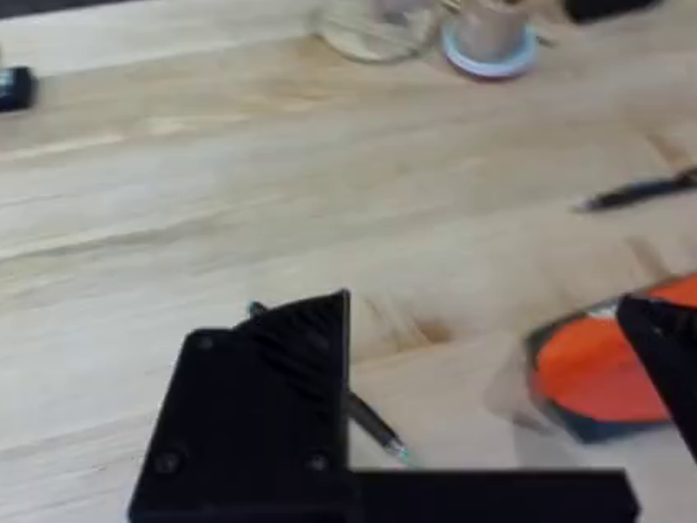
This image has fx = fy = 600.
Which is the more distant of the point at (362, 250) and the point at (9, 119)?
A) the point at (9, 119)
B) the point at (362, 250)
A

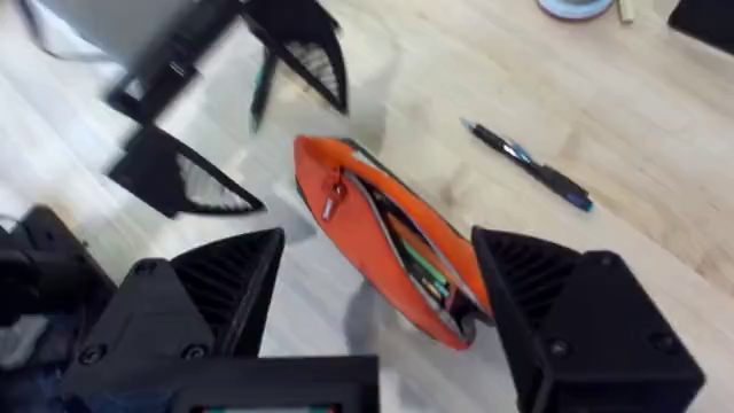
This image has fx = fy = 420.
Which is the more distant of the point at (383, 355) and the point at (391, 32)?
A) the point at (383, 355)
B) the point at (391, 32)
B

